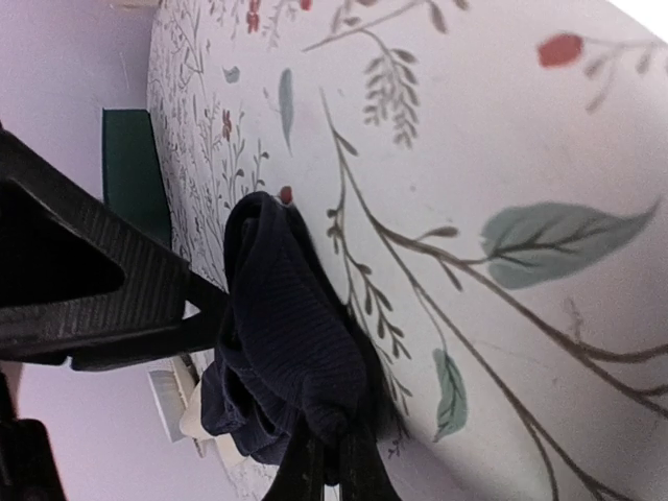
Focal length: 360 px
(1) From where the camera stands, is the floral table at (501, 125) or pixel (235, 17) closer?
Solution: The floral table at (501, 125).
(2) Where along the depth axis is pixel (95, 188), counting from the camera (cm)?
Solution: 75 cm.
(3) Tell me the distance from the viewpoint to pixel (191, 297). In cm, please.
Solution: 12 cm.
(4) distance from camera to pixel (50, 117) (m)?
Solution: 0.54 m.
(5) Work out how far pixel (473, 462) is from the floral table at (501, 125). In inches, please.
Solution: 3 in.
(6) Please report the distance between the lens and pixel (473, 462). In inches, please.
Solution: 3 in.
